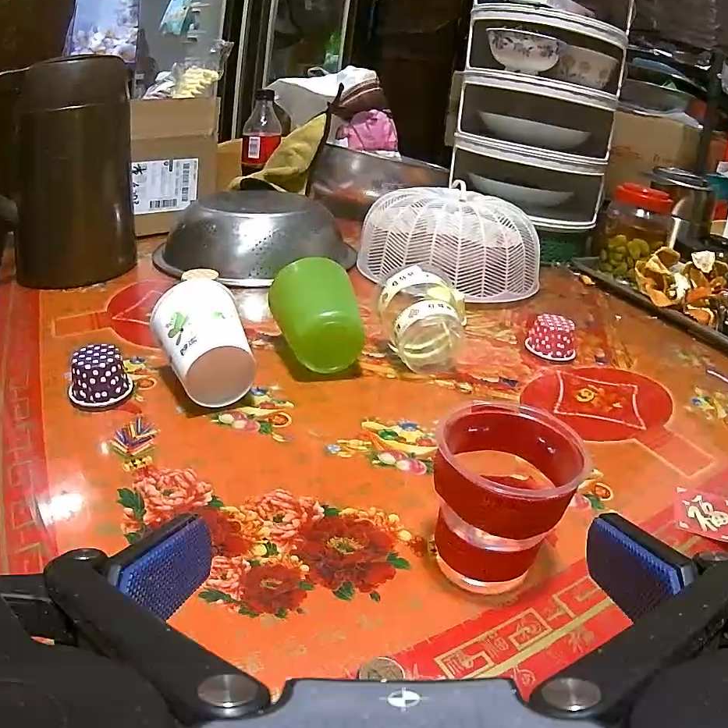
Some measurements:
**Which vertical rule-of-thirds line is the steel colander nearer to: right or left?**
Left

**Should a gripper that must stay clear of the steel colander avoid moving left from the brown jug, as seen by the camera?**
No

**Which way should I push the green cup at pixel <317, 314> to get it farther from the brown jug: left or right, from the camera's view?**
Right

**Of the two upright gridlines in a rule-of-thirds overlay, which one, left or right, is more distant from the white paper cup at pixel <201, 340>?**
Right

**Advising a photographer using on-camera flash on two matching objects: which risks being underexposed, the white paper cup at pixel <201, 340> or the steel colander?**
The steel colander

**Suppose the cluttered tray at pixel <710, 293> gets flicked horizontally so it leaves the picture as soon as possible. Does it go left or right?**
Right

